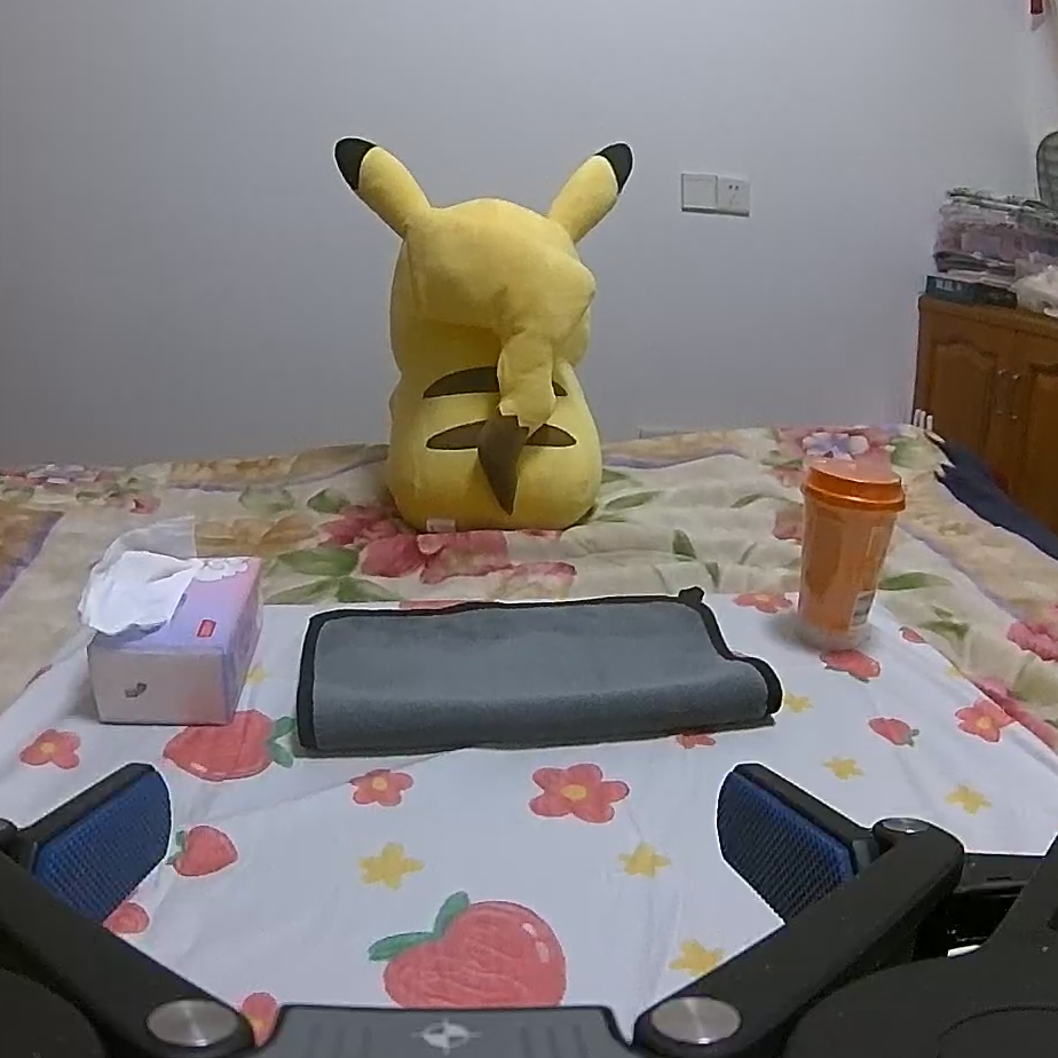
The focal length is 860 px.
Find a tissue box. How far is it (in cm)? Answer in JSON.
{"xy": [180, 641], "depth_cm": 48.1}
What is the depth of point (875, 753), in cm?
46.0
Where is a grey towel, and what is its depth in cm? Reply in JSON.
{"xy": [535, 679], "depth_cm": 52.0}
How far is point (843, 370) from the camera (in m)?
1.861
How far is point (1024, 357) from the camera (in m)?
1.443
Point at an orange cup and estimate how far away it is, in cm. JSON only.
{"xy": [846, 550], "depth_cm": 55.7}
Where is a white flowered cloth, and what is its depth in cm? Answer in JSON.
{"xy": [500, 837], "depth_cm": 40.4}
